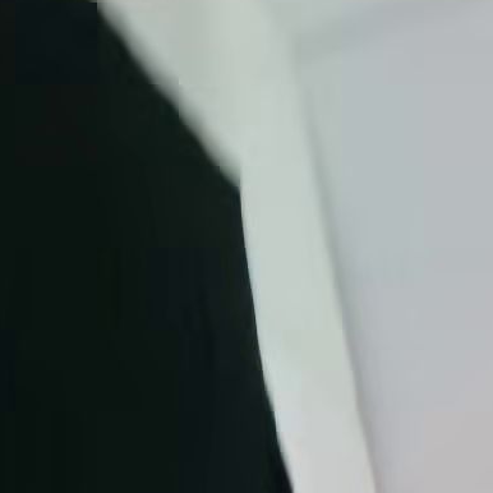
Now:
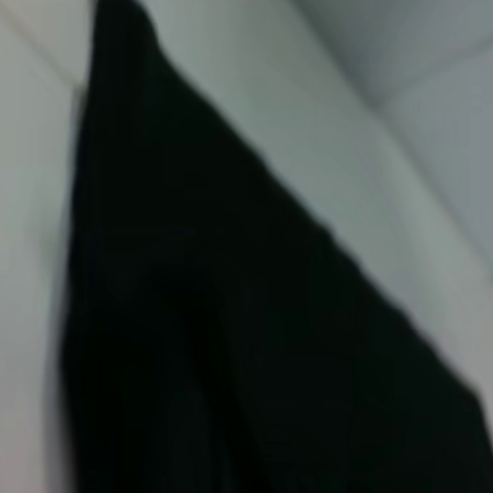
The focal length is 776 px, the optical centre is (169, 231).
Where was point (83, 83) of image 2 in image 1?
out of view
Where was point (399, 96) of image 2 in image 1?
out of view
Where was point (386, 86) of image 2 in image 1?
out of view
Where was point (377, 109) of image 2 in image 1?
out of view
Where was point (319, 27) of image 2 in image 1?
out of view
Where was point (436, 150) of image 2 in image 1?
out of view
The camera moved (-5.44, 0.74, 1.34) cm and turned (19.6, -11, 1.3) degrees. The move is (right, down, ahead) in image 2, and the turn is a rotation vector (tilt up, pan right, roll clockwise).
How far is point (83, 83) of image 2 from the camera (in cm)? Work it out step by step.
Same point in image 1: out of view, so can't triangulate
Depth ≈ 36.5 cm
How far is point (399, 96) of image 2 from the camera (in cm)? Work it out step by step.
Same point in image 1: out of view, so can't triangulate
Depth ≈ 97.2 cm
